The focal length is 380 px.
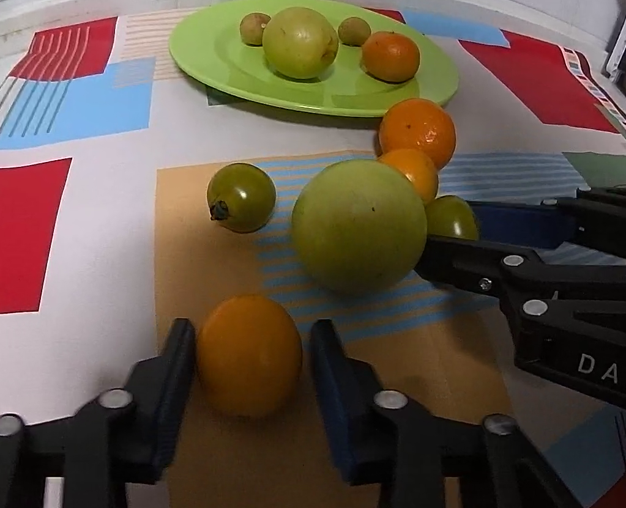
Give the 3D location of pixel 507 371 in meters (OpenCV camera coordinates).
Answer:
(0.082, 0.049, 0.136)

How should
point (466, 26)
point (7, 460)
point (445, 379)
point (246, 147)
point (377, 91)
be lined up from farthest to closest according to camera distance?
point (466, 26) > point (377, 91) > point (246, 147) > point (445, 379) > point (7, 460)

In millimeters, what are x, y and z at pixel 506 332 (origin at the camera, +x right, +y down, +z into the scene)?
(85, 35, 147)

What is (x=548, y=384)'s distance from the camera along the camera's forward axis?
5.29 inches

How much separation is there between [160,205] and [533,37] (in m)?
0.54

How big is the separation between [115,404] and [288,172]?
0.14 metres

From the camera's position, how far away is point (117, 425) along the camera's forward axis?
0.07m

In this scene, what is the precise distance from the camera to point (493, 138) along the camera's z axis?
0.24 m

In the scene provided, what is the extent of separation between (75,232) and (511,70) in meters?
0.42

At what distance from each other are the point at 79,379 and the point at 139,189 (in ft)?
0.31

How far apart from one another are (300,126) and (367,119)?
0.04 meters

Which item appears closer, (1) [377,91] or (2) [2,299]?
(2) [2,299]

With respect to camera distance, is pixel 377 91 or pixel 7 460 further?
pixel 377 91

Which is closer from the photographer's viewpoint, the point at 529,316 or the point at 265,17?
the point at 529,316

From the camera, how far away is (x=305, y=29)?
20.2 cm

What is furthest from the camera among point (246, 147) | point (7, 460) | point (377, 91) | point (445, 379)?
point (377, 91)

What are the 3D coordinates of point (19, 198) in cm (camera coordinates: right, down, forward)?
(-14.8, -2.7, 14.6)

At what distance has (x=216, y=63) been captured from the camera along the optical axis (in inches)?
8.66

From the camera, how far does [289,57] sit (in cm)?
20.8

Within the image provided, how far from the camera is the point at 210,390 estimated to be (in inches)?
3.90

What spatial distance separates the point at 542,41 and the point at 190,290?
0.56 m

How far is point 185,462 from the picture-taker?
0.10 meters

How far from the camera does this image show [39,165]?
16.2cm
